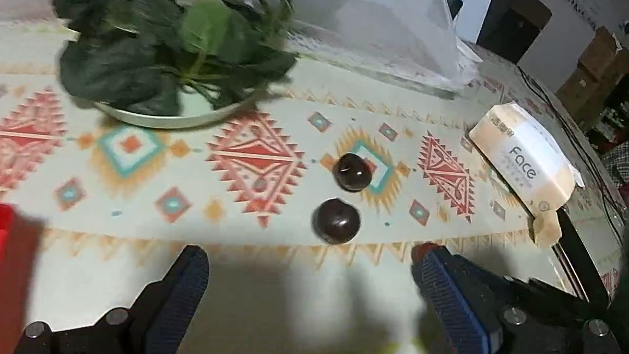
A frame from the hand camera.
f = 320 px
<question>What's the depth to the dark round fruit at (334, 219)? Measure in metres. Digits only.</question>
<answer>0.194</answer>
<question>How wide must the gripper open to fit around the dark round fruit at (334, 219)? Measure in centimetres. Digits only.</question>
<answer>2.9</answer>
